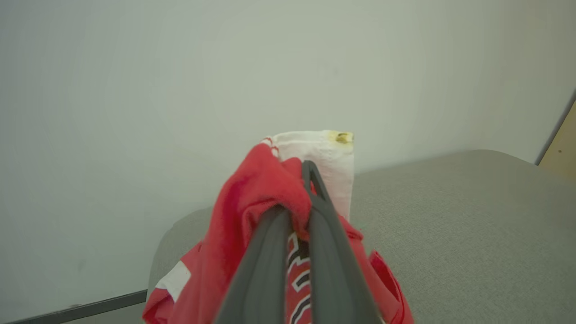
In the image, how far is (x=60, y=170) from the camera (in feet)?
1.227

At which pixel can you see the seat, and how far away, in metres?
(450, 225), 0.377 metres

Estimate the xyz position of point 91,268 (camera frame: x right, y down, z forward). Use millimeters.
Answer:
(-490, 273, 524)

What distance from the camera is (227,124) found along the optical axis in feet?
1.333

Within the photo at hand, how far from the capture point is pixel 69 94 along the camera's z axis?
315mm

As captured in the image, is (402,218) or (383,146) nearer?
(402,218)

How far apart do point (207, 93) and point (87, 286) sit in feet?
2.026

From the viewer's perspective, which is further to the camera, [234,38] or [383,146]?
[383,146]

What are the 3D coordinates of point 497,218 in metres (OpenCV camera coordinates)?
(0.383, 0.109, 0.390)

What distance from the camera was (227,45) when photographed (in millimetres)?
335

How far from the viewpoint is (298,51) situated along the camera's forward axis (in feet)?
1.199

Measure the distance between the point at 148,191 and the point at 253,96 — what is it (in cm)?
29.1

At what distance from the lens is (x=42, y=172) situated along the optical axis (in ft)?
1.203

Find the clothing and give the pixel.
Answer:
(256, 198)

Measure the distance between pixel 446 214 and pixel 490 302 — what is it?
16.2 cm

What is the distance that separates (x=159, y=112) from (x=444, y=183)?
58.7 centimetres

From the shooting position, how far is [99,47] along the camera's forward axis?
295 millimetres

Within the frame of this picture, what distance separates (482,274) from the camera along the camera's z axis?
0.298m

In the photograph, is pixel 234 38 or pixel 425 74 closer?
pixel 234 38
